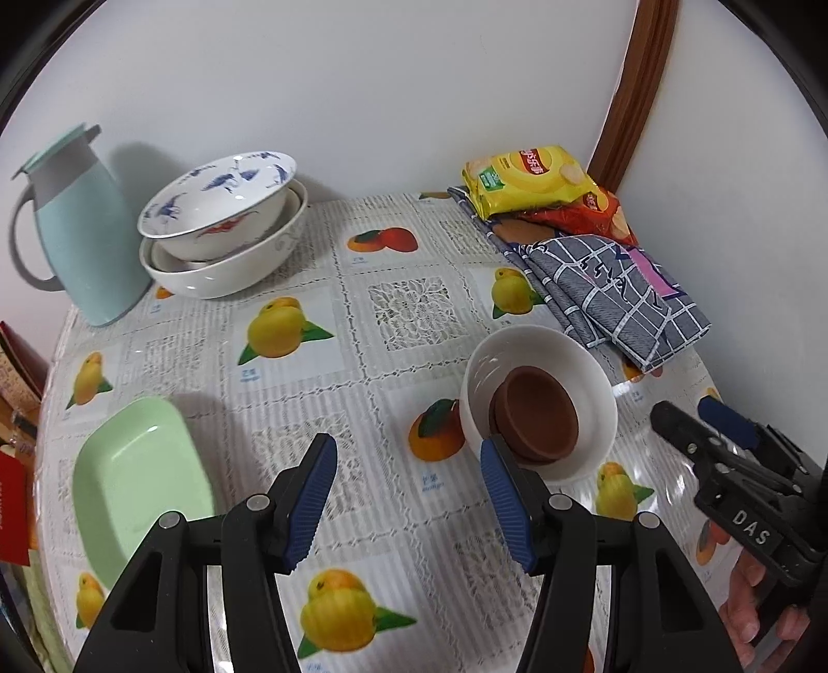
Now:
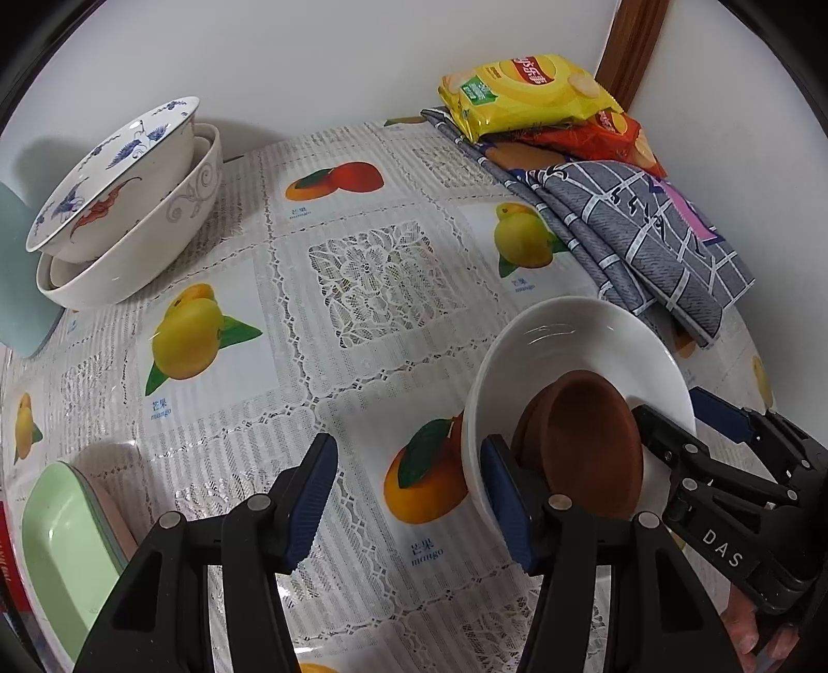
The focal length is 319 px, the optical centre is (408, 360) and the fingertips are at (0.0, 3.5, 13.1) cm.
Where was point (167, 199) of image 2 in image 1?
[277, 233]
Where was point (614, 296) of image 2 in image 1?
[574, 334]
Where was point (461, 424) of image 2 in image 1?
[459, 403]
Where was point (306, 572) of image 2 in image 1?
[348, 491]
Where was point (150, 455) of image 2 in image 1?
[234, 406]
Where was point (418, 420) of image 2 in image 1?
[433, 397]
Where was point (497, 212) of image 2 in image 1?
[495, 274]
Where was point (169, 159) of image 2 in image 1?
[275, 203]
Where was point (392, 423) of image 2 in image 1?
[416, 398]
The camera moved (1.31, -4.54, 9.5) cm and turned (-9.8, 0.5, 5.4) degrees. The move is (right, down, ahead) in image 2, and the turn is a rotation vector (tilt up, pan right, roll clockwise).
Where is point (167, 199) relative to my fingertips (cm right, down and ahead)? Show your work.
In image 1: (277, 233)
Lens distortion: too large to triangulate
Estimated depth ≈ 12.8 cm
Right of the camera ≈ -14.1 cm
Down from the camera ≈ -9.4 cm
From the fingertips = (right, down, depth) − fingertips = (-14.1, -9.4, 12.8) − (0.0, 3.5, 13.1) = (-14.1, -12.9, -0.3) cm
Would closing now pinch that exact spot? no
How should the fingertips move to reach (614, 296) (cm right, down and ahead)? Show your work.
In image 1: (574, 334)
Lens distortion: too large to triangulate
Estimated depth ≈ 19.7 cm
Right of the camera ≈ 15.2 cm
Down from the camera ≈ -4.7 cm
From the fingertips = (right, down, depth) − fingertips = (15.2, -4.7, 19.7) − (0.0, 3.5, 13.1) = (15.2, -8.2, 6.6) cm
Would closing now pinch that exact spot? no
